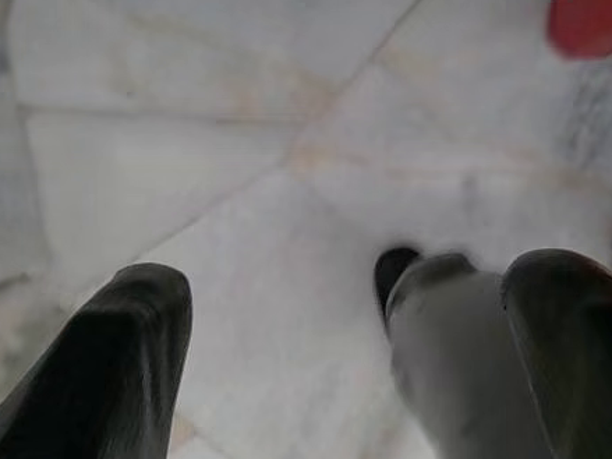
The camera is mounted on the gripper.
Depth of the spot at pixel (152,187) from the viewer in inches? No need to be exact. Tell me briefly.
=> That's 25 in.
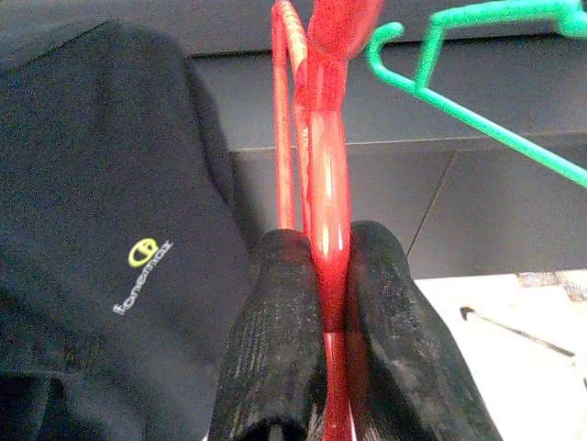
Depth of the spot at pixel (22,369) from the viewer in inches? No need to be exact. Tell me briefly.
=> That's 9 in.
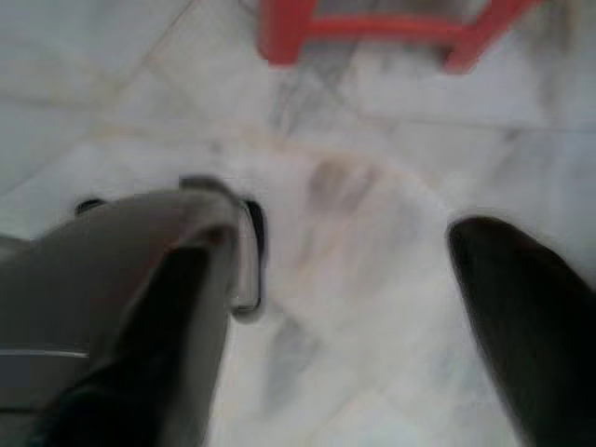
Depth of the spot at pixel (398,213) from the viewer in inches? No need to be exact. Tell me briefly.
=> That's 24 in.
